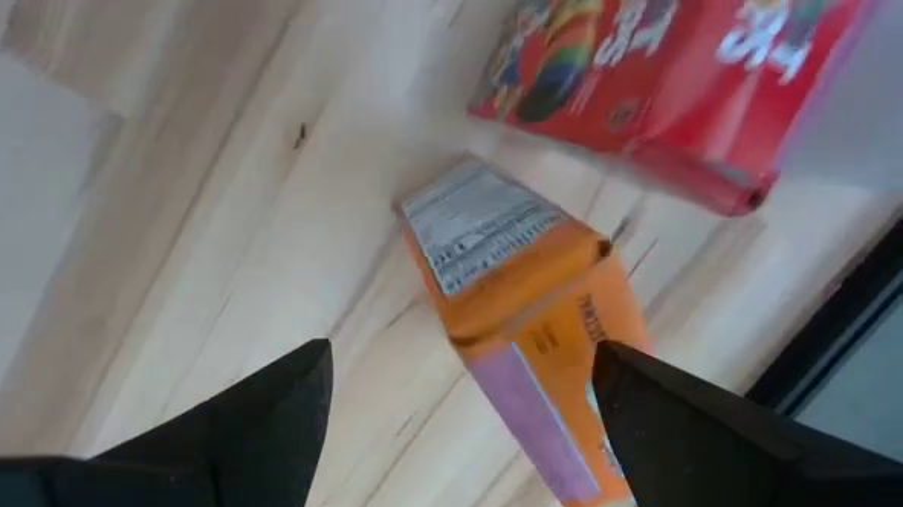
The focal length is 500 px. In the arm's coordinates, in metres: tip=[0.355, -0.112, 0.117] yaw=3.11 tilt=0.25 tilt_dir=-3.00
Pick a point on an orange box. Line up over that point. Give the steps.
Orange box: at (537, 329)
Spot straight below the gripper: (467, 361)
Error right in the picture ≈ 0.014 m
Error up in the picture ≈ 0.007 m
Picture right, in the arm's axes = (cos(yaw), sin(yaw)) = (cos(3.11), sin(3.11)) = (-1.000, 0.032)
Picture up, in the arm's axes = (-sin(yaw), cos(yaw)) = (-0.032, -1.000)
Move = error right × picture right + error up × picture up = 0.014 × (-1.000, 0.032) + 0.007 × (-0.032, -1.000) = (-0.014, -0.007) m
Goal = tip + move = (0.355, -0.112) + (-0.014, -0.007) = (0.341, -0.119) m
Distance to move = √((-0.014)² + (-0.007)²) = 0.016 m
Lined up to begin with (within 0.02 m)? 0.016 < 0.02, so yes
